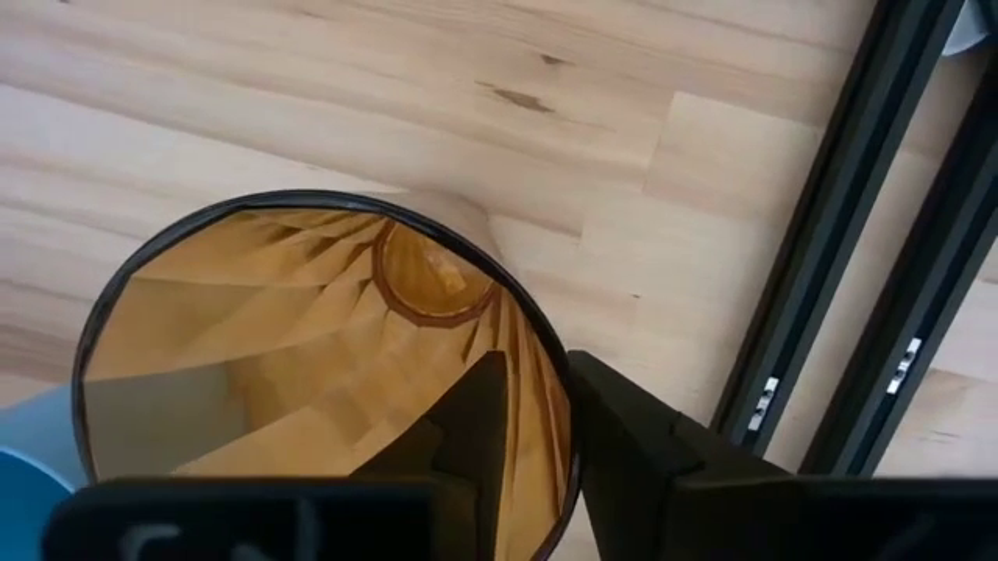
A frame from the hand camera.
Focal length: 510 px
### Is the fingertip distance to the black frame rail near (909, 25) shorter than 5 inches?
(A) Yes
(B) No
B

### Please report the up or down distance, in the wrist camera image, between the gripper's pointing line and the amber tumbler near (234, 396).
0.4 inches down

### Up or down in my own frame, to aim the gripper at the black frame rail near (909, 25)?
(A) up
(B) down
A

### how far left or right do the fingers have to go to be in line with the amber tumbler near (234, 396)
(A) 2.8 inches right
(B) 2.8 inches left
B

